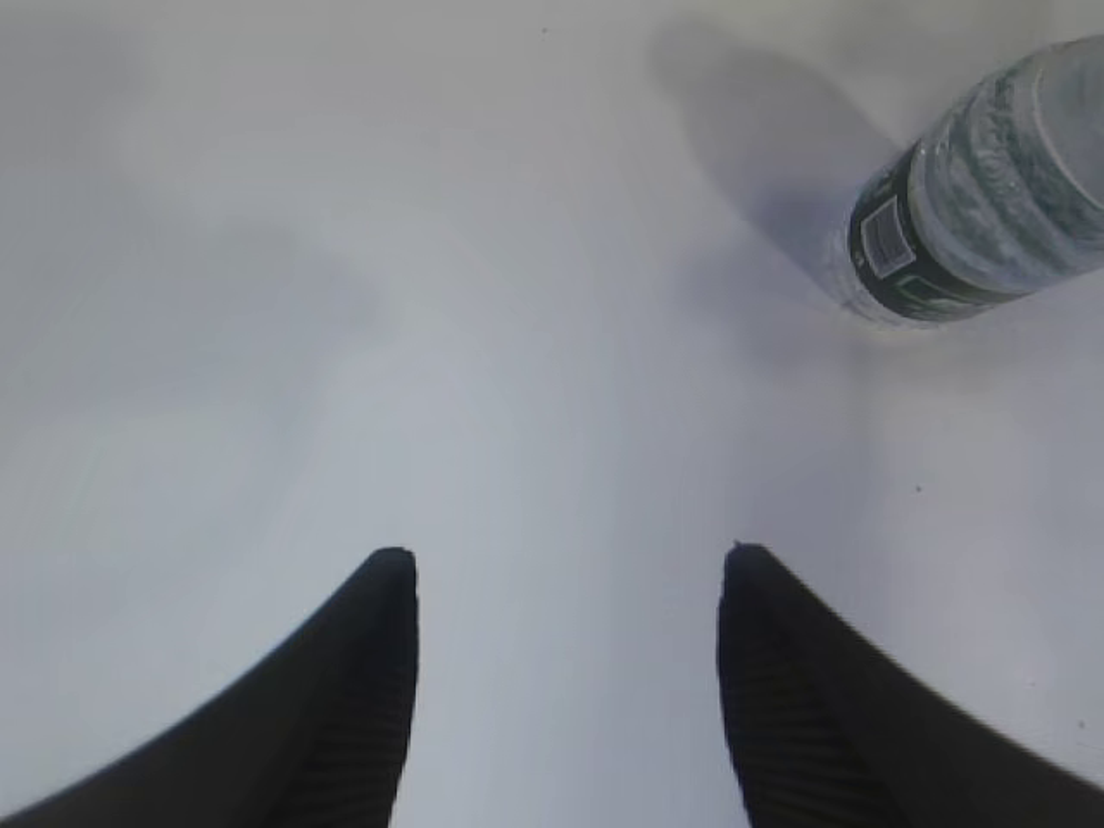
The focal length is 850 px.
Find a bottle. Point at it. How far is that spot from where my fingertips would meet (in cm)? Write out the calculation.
Where the fingertips would meet: at (568, 610), depth ≈ 12.0 cm
Bottle: at (987, 216), depth ≈ 22.4 cm
Forward = object depth - fingertip depth = 22.4 - 12.0 = 10.4 cm
Right of the fingertips ≈ 11.1 cm
Down from the fingertips ≈ -7.6 cm
Distance = √(forward² + right² + down²) = √(10.4² + 11.1² + (-7.6)²) = 17.0 cm
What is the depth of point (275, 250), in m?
0.33
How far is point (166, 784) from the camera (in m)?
0.07
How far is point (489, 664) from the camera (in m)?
0.31
